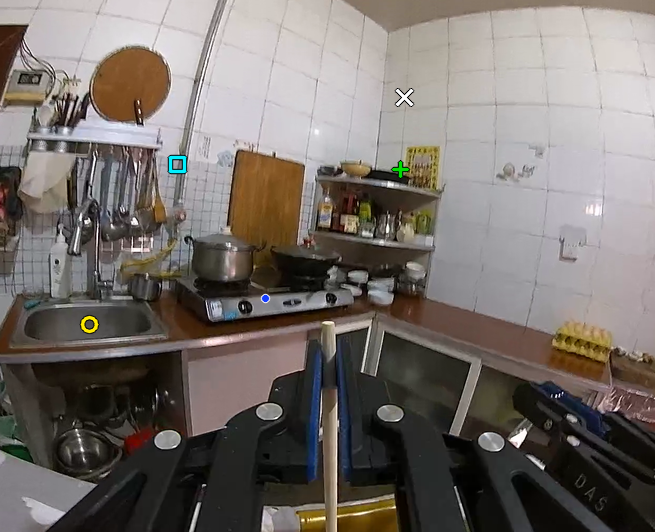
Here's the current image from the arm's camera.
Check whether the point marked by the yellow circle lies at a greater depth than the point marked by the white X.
No
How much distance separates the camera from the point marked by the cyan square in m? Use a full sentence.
As far as I can tell, the point marked by the cyan square is 1.29 meters from the camera.
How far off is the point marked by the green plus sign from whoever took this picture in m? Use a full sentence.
The distance between the camera and the point marked by the green plus sign comes out to 2.06 meters.
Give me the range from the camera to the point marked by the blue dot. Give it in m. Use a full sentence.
The point marked by the blue dot appears at a camera distance of 1.16 meters.
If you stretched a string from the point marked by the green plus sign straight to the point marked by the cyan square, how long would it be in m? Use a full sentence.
A string stretched from the point marked by the green plus sign to the point marked by the cyan square would measure 1.40 meters.
